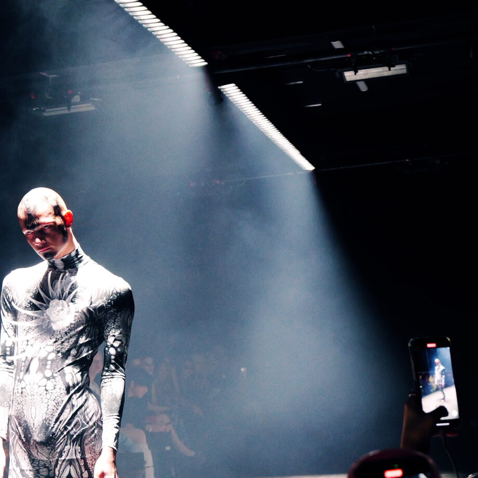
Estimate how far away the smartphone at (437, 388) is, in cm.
219.0
